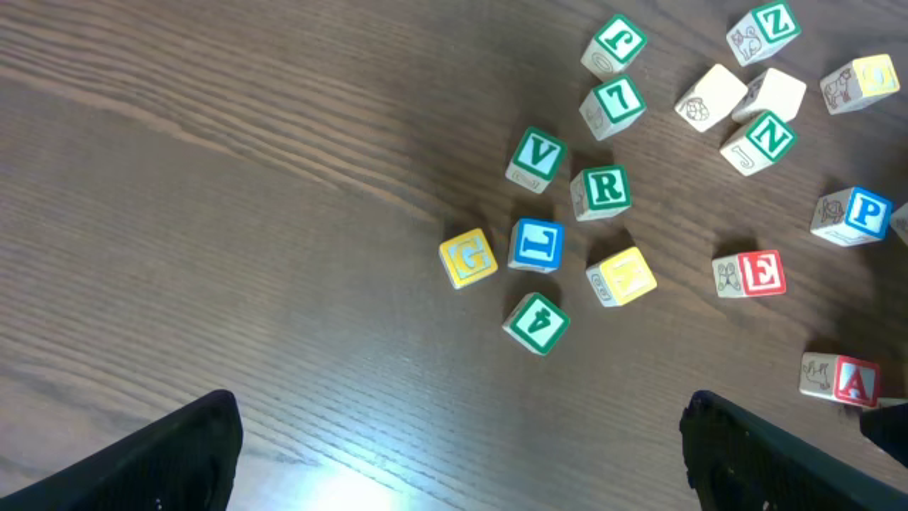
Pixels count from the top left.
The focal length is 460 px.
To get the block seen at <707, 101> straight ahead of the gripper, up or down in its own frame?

up

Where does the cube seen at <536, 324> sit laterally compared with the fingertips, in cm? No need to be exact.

right 5

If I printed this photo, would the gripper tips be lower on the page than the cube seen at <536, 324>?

yes

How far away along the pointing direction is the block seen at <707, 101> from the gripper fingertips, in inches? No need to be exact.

11

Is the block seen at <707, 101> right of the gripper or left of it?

right

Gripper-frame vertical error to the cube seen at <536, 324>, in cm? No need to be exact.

down 10

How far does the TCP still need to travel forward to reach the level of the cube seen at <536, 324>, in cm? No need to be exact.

18

